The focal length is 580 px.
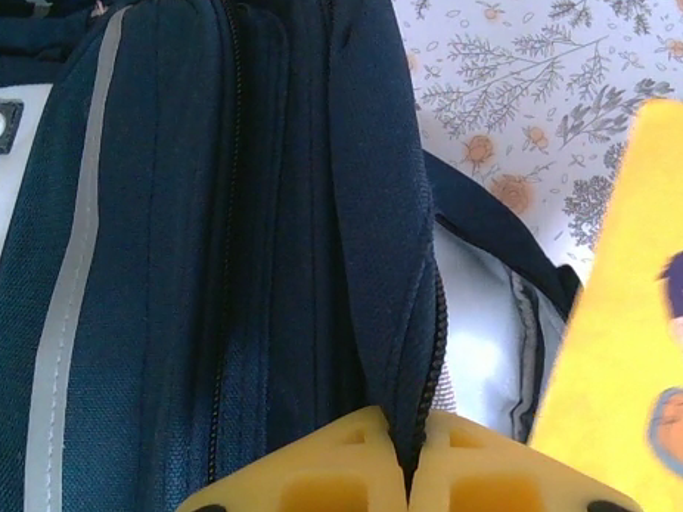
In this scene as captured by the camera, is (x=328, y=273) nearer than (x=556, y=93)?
Yes

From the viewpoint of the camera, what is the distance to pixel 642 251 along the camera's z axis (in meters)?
0.169

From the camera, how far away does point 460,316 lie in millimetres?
328

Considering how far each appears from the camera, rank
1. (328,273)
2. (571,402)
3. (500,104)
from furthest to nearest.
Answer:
(500,104)
(571,402)
(328,273)

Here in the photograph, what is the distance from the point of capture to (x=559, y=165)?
0.396m

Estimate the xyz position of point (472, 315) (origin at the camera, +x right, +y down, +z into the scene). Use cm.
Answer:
(7.6, 3.4, 32.8)

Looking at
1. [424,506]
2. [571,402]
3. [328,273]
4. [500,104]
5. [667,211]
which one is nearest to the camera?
[424,506]

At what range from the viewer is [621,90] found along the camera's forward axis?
410 mm

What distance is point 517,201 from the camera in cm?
39.0

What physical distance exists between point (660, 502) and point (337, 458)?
0.154 m

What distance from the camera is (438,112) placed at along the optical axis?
1.297 feet

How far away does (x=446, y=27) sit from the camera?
40.6cm

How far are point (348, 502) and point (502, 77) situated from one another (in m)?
0.385

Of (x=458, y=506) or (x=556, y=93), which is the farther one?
(x=556, y=93)

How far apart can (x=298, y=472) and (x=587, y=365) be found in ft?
0.467

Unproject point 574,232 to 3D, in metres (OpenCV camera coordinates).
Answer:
(0.164, -0.017, 0.390)

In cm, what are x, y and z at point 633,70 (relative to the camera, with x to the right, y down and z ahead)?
(22.3, -14.2, 41.3)

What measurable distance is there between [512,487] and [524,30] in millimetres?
410

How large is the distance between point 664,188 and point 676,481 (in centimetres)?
9.3

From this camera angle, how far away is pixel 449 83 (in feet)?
1.310

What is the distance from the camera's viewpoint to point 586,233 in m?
0.390

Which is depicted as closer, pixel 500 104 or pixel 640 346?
pixel 640 346

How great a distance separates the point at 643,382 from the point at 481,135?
0.253 m
